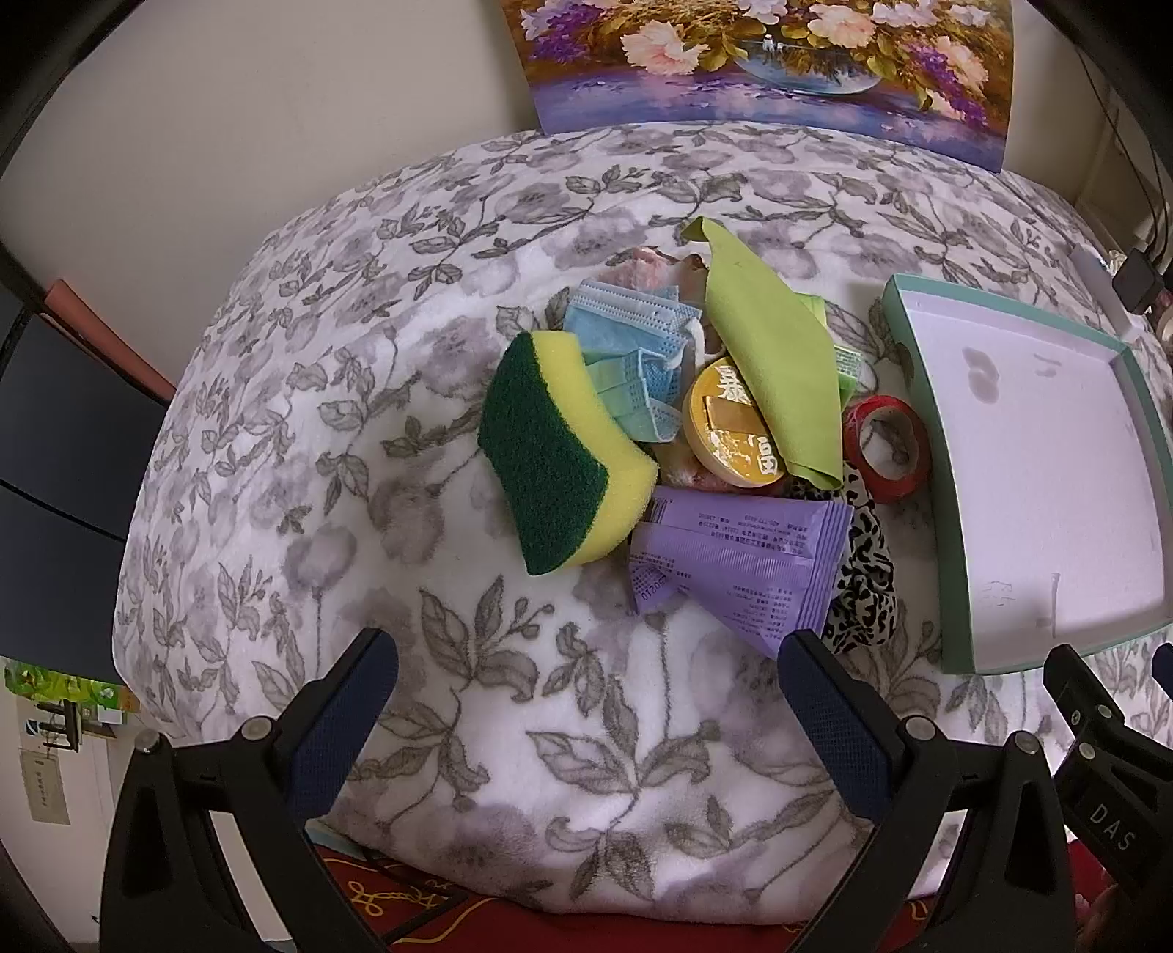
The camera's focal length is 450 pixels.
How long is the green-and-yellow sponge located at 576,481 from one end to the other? 10.2 centimeters.
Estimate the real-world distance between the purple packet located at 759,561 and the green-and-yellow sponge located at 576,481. 7.3 centimeters.
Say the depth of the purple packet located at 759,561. 15.2 centimeters.
